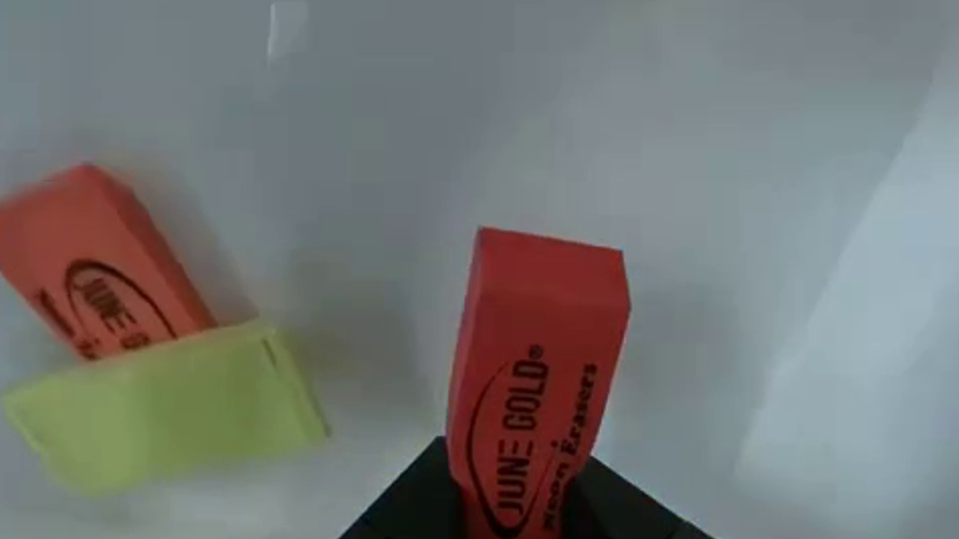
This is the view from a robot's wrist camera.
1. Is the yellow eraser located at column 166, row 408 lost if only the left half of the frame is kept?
no
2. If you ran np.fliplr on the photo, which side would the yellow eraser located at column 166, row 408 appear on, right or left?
right
